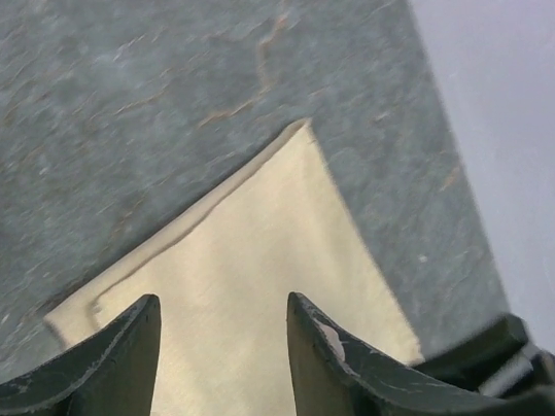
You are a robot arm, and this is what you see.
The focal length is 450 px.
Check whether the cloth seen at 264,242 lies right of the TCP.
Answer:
Yes
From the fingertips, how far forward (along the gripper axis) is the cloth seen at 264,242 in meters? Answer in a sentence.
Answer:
The gripper's remaining advance to be level with the cloth seen at 264,242 is 0.126 meters.
